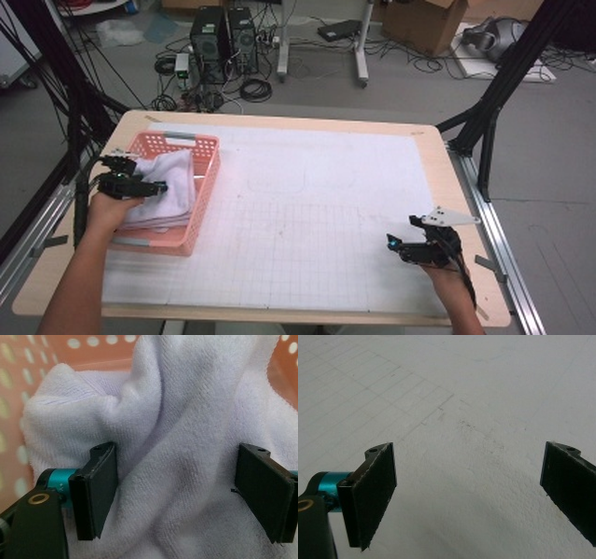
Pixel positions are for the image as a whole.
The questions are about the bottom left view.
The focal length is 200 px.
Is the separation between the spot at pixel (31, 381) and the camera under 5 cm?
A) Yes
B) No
B)
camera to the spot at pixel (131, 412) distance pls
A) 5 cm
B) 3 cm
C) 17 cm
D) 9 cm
D)
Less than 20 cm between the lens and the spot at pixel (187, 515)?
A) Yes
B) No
A)
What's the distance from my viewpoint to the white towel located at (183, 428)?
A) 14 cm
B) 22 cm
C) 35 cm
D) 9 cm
D)
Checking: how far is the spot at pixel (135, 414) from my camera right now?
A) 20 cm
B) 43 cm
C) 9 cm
C)
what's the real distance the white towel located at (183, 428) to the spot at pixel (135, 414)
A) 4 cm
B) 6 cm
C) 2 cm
C)
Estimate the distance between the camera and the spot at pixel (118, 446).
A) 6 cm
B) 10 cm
B)
